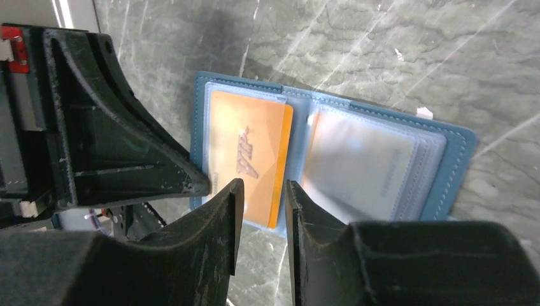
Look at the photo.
If you guide a person facing the camera toward the wallet by clock directions, with 12 straight ahead, is it closer to 9 o'clock or 3 o'clock?
a. 3 o'clock
b. 9 o'clock
=> b. 9 o'clock
Which direction, right or left from the camera's perspective, does the yellow credit card at (250, 120) travel if someone pushes it directly away from the wallet?
a. left
b. right
=> a. left
